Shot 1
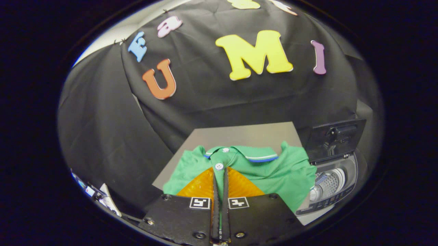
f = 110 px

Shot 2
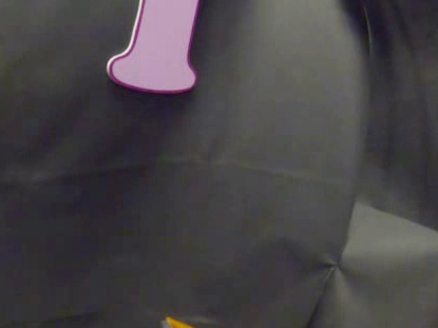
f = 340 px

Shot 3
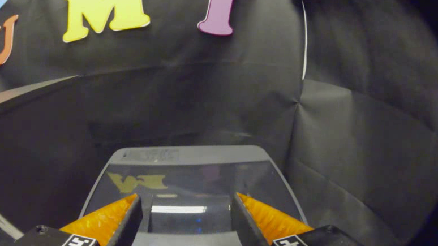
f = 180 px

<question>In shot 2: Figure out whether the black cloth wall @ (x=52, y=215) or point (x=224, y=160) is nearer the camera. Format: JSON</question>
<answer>{"estimate": "black cloth wall @ (x=52, y=215)"}</answer>
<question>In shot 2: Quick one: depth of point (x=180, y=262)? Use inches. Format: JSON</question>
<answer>{"estimate_in": 23.0}</answer>
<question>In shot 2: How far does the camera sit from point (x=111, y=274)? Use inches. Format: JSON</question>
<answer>{"estimate_in": 21.2}</answer>
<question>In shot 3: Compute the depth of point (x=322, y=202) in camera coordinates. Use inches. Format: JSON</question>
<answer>{"estimate_in": 22.5}</answer>
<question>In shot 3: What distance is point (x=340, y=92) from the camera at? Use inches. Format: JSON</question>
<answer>{"estimate_in": 20.5}</answer>
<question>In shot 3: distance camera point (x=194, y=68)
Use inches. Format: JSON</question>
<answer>{"estimate_in": 26.5}</answer>
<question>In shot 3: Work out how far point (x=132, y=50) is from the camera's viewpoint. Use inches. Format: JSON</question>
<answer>{"estimate_in": 22.1}</answer>
